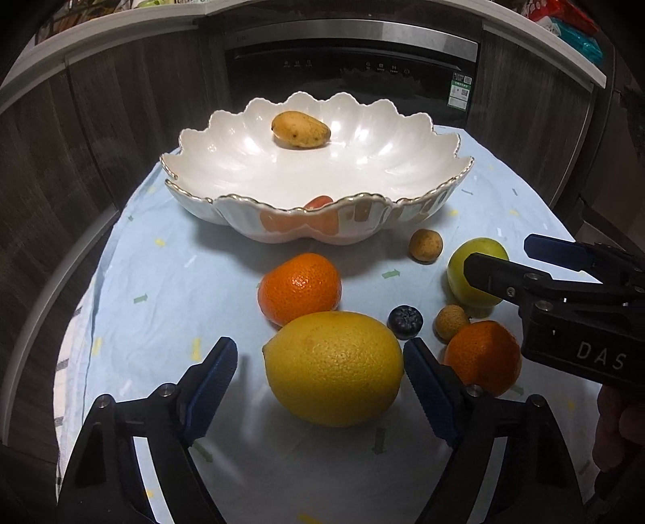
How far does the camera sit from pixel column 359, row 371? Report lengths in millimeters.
82
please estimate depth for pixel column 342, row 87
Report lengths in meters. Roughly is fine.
0.43
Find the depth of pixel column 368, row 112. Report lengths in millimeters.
274
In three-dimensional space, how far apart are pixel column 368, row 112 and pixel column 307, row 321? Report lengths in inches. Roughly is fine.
12
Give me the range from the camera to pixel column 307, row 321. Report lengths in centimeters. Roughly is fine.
10
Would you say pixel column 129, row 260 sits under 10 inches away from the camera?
yes
